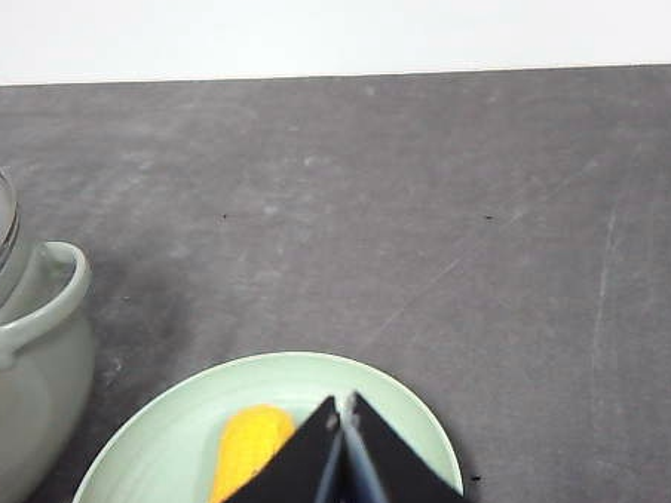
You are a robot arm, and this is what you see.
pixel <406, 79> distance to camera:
0.77 m
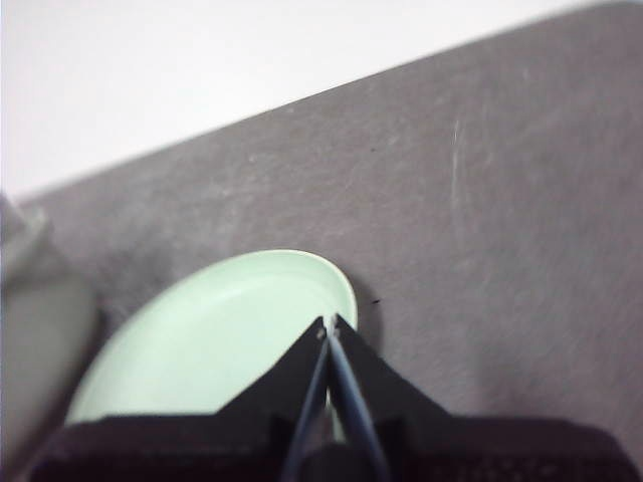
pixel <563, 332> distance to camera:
0.24 m
